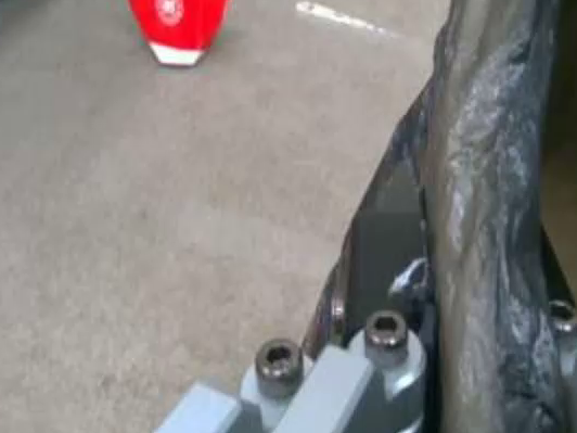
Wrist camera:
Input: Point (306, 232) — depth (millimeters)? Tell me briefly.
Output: Roughly 608 mm.
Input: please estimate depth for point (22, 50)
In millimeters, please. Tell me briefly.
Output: Somewhere near 739 mm.
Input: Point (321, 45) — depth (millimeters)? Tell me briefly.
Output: 829 mm or so.
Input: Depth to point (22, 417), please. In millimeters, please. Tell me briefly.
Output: Maybe 459 mm.
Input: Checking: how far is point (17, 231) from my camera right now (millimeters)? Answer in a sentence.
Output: It's 567 mm away.
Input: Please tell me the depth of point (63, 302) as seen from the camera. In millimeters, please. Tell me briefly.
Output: About 525 mm from the camera.
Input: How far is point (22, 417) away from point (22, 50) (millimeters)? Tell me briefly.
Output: Roughly 418 mm.
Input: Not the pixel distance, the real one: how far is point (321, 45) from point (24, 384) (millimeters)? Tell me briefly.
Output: Somewhere around 539 mm.
